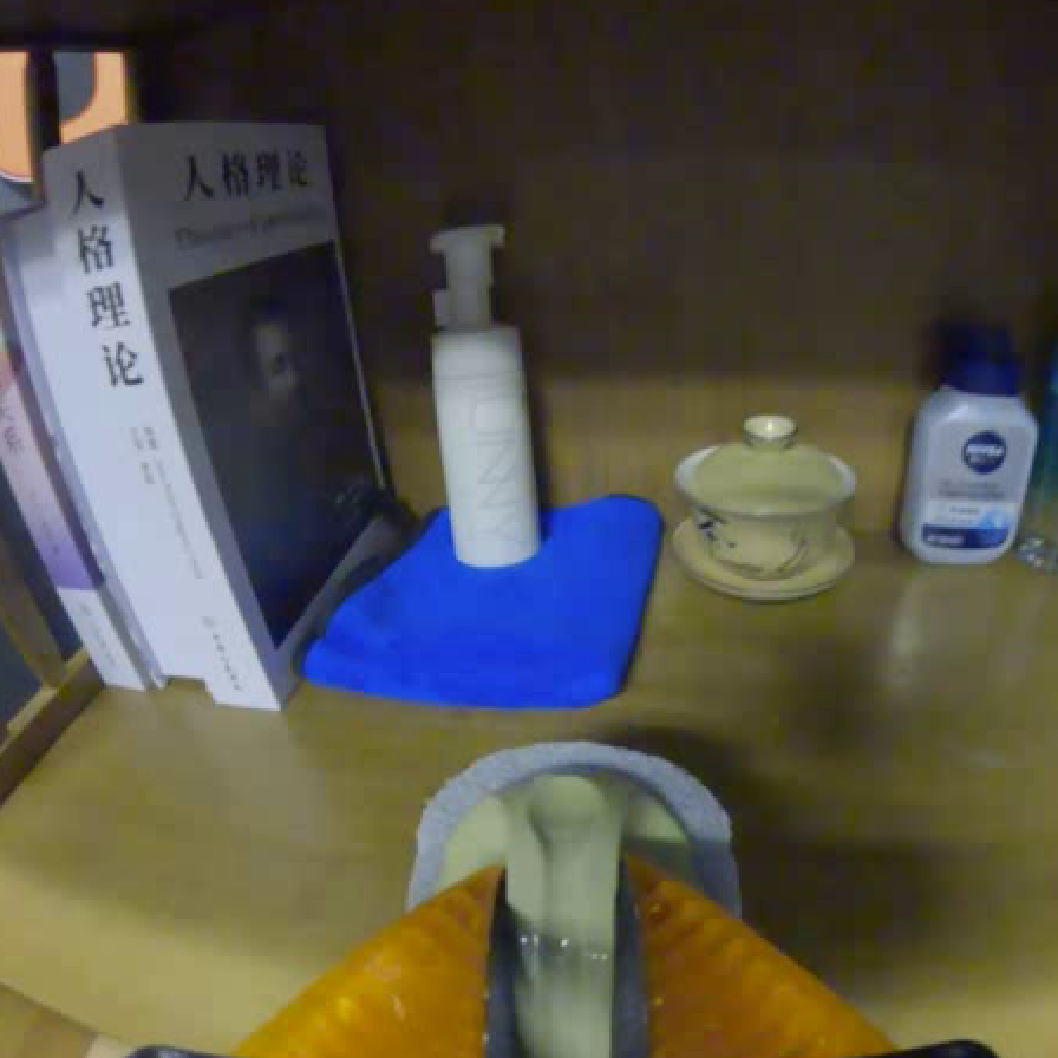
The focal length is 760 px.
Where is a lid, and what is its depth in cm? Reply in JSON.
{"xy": [768, 473], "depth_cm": 32.5}
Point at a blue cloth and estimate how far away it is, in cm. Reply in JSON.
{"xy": [452, 634], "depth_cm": 31.1}
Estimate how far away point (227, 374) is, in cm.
26.0
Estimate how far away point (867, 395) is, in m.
0.358
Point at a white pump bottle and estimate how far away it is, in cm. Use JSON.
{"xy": [473, 355], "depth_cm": 32.9}
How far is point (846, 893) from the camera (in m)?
0.202
